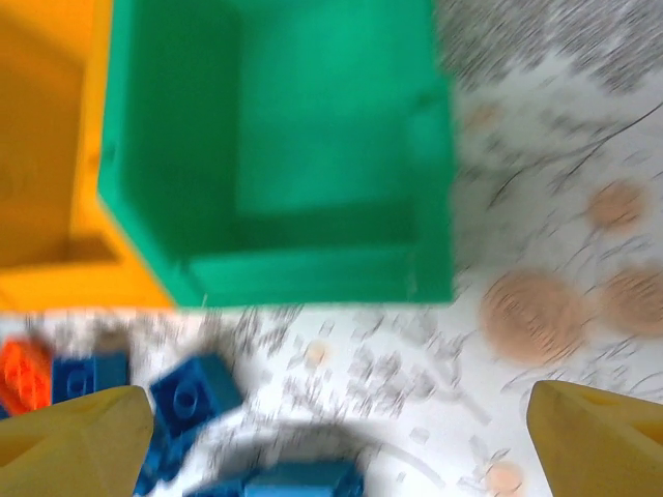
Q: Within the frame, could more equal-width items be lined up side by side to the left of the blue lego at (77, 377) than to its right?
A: No
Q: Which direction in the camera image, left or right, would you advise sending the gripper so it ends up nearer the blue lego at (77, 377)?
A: Left
